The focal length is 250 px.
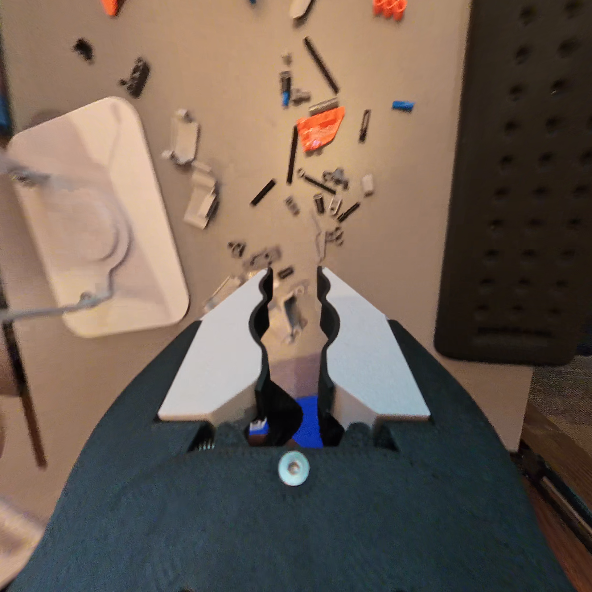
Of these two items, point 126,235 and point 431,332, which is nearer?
point 431,332

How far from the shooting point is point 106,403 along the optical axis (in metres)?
0.316

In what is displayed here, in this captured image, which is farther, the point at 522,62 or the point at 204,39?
the point at 204,39

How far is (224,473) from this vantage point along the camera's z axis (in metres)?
0.049

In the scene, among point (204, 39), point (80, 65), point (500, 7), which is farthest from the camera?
point (80, 65)

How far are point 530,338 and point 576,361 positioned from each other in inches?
44.15

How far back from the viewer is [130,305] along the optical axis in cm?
27.6

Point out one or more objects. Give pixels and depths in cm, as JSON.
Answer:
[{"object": "orange panel", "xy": [320, 128], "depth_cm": 20.8}, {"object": "black perforated board", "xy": [519, 179], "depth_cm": 17.6}]

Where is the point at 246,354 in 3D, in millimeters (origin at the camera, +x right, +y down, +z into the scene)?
(-16, 19, 79)

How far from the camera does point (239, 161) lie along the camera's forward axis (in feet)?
0.751

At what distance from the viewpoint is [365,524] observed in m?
0.042

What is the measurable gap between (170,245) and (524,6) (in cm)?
31.9

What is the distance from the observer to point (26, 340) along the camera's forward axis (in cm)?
31.8

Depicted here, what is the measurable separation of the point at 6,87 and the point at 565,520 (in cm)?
71.0

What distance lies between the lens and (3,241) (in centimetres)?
29.3

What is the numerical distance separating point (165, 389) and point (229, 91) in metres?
0.256

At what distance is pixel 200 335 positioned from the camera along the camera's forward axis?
8.7cm

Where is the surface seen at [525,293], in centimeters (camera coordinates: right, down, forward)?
(17.6, -0.2, 19.0)
